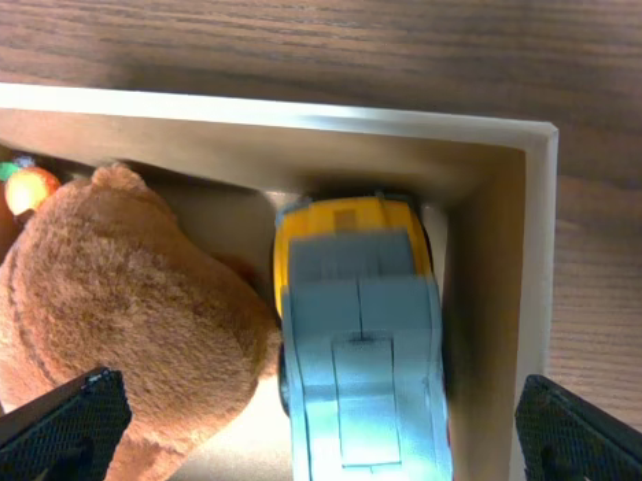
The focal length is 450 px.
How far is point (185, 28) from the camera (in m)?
0.221
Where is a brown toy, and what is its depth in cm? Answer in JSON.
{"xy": [110, 296], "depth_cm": 13.1}
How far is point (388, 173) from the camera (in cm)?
14.7
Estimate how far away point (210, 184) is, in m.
0.199
